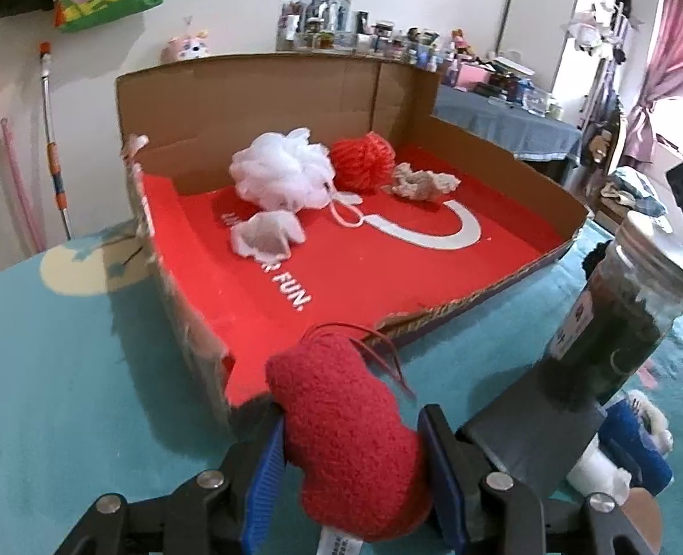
- the cardboard box @ 190,327 camera depth (millimeters): 128
- red yarn ball pixel: 362,160
- the spot at pixel 168,210 compared to the beige crumpled cloth @ 421,184, nearer: spot at pixel 168,210
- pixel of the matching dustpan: No matching dustpan in this image
